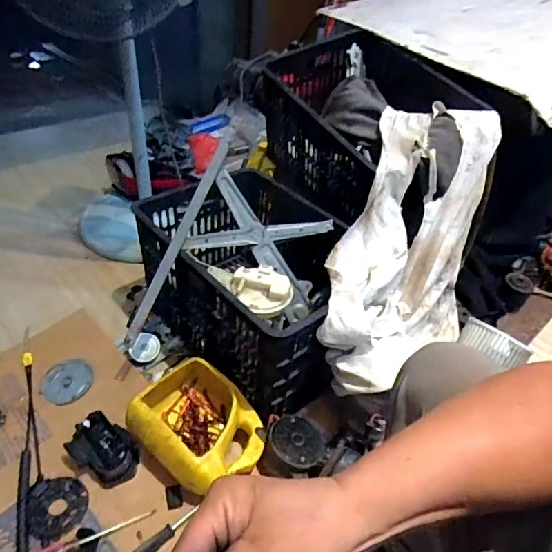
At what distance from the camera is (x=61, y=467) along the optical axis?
0.807 m

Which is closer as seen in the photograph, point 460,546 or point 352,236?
point 460,546

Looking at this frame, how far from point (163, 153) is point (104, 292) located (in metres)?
0.501

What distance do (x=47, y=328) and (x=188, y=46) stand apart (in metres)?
1.381

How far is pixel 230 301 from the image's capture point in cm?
77.4

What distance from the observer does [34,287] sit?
1.150 metres

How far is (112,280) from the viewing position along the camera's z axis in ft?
3.954

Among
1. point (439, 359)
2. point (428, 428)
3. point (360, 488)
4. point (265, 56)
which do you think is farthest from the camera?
point (265, 56)

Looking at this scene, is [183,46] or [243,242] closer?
[243,242]

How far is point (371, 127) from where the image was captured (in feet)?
3.244

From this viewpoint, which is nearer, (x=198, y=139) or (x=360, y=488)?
(x=360, y=488)

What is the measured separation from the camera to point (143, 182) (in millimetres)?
1359

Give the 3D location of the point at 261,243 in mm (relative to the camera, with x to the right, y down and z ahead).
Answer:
(-30, -65, 912)

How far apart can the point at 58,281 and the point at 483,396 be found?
111.4cm

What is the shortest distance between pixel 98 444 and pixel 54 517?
0.400 ft

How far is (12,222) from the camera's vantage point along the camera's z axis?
1.392 meters

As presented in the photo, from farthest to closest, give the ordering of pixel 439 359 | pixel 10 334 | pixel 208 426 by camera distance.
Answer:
pixel 10 334 > pixel 208 426 > pixel 439 359

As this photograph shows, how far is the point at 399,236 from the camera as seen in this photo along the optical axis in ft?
3.018

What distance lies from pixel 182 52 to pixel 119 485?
1714 mm

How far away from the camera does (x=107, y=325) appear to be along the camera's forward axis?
1.108 metres

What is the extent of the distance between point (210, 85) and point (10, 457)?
1.734 metres

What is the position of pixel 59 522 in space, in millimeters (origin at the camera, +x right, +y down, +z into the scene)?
(-348, 396, 718)

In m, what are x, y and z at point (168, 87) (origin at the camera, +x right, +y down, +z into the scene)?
(-0.486, -0.855, 2.025)
